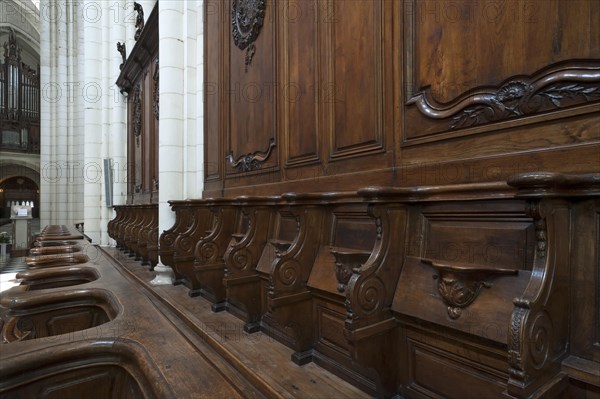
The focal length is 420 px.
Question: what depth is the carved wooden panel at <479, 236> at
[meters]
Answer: Looks like 1.842 meters.

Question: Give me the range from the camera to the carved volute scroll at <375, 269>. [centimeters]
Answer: It's roughly 198.9 centimeters from the lens.

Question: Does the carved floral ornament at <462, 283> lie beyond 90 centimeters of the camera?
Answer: yes

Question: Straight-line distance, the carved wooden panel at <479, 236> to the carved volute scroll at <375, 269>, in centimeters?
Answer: Best guess: 48.9 centimeters.

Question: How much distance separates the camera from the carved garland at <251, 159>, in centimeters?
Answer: The carved garland at <251, 159> sits about 397.7 centimeters away.

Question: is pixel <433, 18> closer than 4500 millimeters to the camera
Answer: yes

